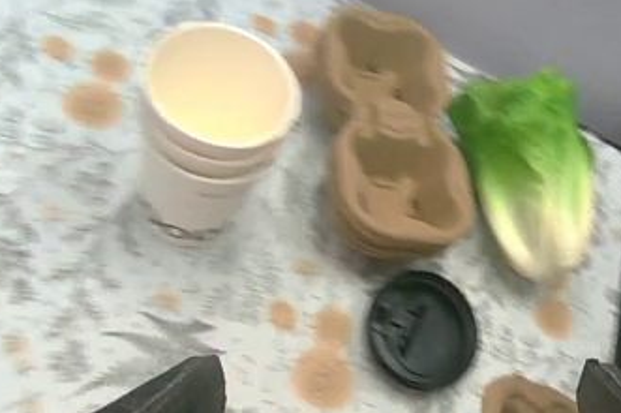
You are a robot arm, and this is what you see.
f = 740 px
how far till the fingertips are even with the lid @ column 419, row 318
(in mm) 263 millimeters
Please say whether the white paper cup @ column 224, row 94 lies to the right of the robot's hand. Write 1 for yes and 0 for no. 0
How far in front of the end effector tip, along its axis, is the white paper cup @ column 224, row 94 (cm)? 27.5 centimeters
